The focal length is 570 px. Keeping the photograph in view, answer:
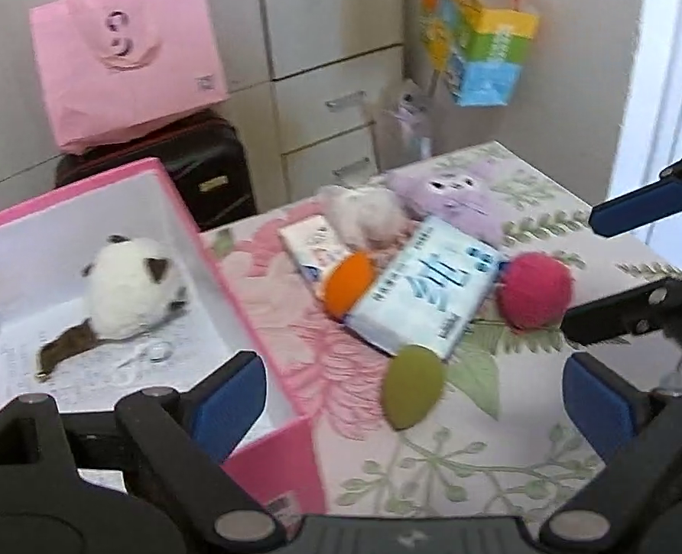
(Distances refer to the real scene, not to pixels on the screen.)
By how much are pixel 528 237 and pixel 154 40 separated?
2.319 feet

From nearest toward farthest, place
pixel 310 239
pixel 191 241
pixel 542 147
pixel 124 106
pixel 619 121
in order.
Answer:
pixel 191 241 < pixel 310 239 < pixel 619 121 < pixel 124 106 < pixel 542 147

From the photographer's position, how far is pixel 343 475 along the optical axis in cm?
34.6

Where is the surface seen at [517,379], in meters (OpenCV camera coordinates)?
(0.125, 0.075, 0.390)

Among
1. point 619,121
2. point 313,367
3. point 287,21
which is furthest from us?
point 287,21

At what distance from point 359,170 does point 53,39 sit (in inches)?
32.59

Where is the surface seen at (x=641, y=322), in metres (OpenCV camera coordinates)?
(0.105, 0.018, 0.181)

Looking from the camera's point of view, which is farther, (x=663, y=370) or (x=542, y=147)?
(x=542, y=147)

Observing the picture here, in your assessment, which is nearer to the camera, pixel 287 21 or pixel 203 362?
pixel 203 362

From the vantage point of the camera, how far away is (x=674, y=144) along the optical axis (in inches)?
33.14

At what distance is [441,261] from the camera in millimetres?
434

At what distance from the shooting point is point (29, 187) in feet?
3.275

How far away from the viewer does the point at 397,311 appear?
411mm

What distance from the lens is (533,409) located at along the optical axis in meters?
0.368

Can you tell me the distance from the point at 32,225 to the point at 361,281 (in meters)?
0.269

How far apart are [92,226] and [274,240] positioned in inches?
6.60

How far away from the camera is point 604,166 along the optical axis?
2.796 ft

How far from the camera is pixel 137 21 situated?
0.848 meters

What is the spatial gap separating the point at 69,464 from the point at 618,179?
3.082 feet

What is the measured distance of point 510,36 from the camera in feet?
2.757

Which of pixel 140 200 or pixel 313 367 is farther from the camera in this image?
pixel 140 200

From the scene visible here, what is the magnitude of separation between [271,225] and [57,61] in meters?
0.575

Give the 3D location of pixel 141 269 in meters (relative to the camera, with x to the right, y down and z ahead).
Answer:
(-0.148, -0.004, 0.403)
